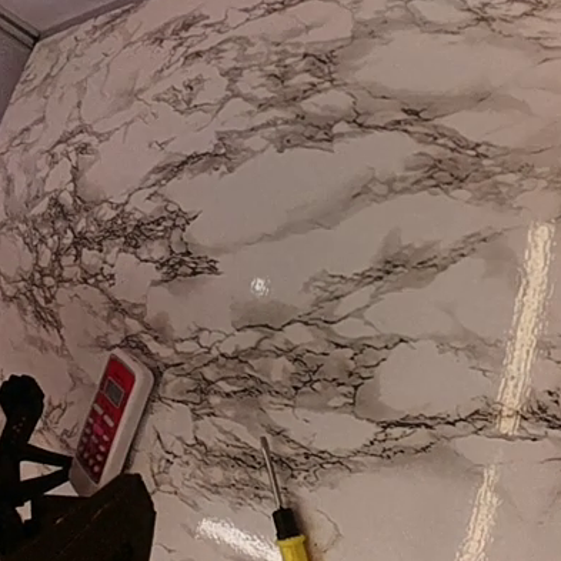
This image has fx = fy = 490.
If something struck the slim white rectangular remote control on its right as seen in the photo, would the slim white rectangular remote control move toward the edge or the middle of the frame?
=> the edge
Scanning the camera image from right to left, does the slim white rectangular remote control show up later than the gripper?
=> yes
